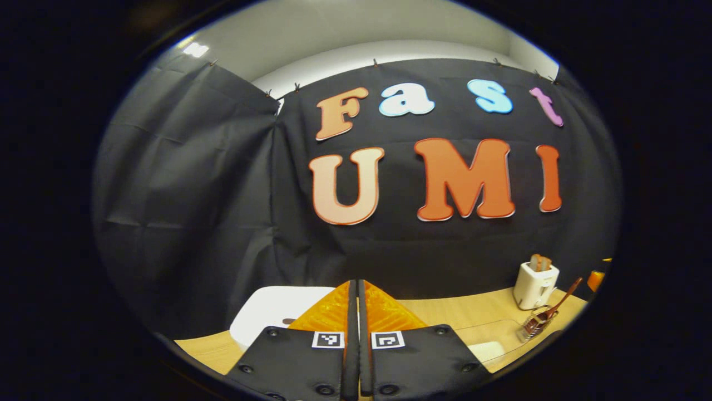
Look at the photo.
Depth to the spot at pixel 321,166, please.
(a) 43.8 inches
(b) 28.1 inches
b
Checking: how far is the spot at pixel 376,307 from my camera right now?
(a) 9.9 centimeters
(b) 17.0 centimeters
a
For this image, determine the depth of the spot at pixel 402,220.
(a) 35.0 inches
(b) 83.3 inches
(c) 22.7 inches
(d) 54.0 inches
c
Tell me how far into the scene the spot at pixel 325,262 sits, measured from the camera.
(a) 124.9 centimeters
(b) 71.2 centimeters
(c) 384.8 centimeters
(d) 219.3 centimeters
b
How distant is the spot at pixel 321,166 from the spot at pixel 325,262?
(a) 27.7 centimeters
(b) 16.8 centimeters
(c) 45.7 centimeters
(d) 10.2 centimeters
c
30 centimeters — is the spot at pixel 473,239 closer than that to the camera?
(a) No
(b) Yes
a
